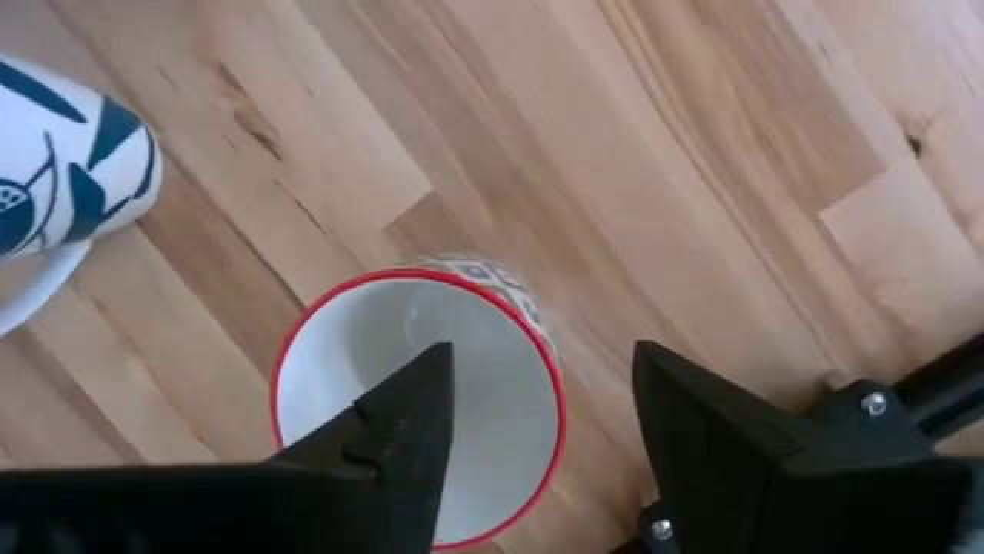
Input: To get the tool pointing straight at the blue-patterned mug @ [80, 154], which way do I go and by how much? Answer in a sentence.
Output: Pointing the fingers straight at the blue-patterned mug @ [80, 154] calls for a shift of 17.1 centimetres left and 3.4 centimetres up.
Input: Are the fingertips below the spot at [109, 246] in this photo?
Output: Yes.
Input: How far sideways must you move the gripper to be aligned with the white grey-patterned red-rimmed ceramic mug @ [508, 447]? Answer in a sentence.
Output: The left/right gap between the gripper fingers and the white grey-patterned red-rimmed ceramic mug @ [508, 447] measures 0.9 centimetres left.
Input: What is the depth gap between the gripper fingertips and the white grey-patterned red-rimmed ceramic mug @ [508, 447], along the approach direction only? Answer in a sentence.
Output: Along the tool axis, the white grey-patterned red-rimmed ceramic mug @ [508, 447] sits beyond the tool tip by 2.1 centimetres.
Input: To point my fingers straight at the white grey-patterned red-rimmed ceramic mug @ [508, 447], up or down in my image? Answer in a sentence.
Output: To point straight at the white grey-patterned red-rimmed ceramic mug @ [508, 447], the robot's hand shifts in its camera picture down.
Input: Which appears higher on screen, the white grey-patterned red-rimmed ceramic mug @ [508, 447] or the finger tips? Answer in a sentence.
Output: The finger tips are higher in the shot.
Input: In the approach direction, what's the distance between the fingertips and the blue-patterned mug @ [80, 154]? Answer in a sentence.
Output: Along the gripper's pointing direction, the blue-patterned mug @ [80, 154] lies ahead of the fingertips by 9.6 centimetres.
